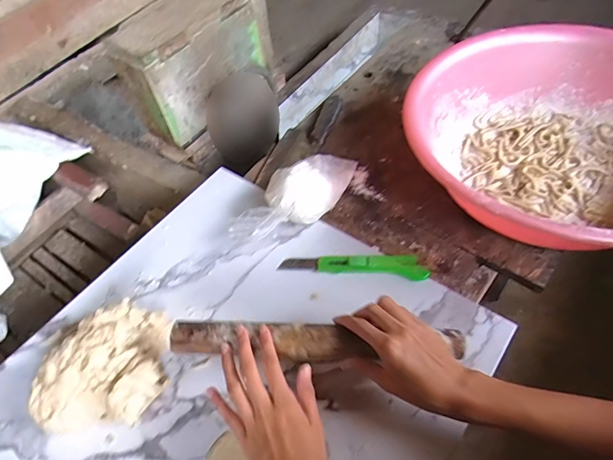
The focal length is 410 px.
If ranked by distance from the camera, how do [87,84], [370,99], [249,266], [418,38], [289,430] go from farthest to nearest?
[87,84] > [418,38] > [370,99] > [249,266] > [289,430]

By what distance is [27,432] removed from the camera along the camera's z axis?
1.538 ft

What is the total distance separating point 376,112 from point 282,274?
371mm

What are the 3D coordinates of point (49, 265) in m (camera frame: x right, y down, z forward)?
(-0.689, 0.096, 1.092)

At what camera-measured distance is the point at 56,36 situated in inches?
55.33

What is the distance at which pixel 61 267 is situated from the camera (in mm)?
1082

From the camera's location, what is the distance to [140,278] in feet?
1.89

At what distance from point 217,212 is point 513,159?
1.507ft

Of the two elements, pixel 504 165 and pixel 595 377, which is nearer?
pixel 504 165

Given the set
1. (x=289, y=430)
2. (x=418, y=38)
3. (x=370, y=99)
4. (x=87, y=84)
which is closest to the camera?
(x=289, y=430)

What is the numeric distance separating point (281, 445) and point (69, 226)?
1.04 metres

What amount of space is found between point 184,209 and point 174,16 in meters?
0.51

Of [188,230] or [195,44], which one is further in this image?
[195,44]

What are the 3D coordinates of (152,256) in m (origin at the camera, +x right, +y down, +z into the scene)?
(-0.224, 0.039, 0.594)

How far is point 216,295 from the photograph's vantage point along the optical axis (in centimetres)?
54.5

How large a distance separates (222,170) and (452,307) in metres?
0.41

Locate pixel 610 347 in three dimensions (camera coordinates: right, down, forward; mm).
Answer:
(1095, 424, 1467)

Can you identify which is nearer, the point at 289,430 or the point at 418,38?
the point at 289,430

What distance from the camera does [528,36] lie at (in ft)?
2.09

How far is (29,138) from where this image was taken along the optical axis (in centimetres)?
98.2

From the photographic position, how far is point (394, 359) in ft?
1.24

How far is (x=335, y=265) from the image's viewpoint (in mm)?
540

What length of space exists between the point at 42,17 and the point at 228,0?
0.83 metres
